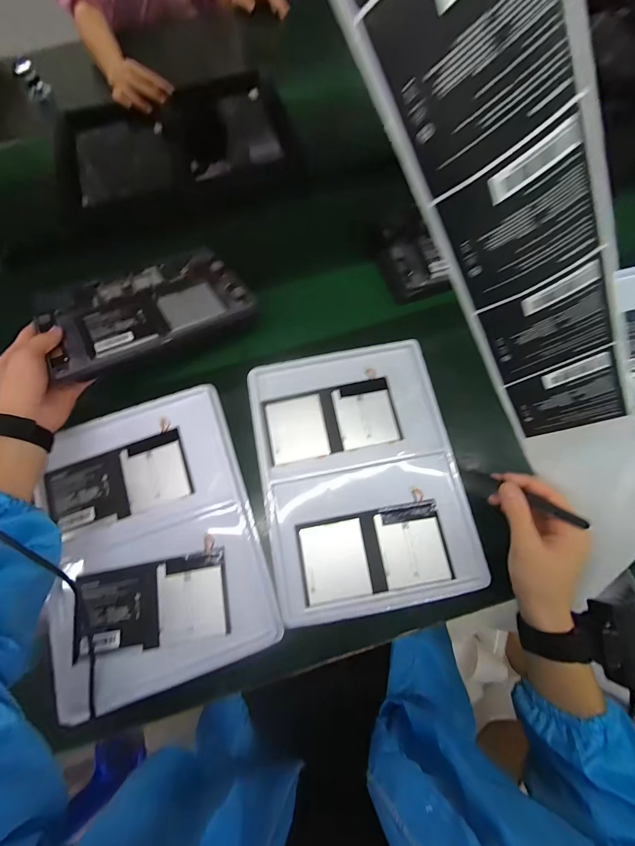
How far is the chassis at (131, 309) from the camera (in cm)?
44.1
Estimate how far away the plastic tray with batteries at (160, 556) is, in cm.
39.6
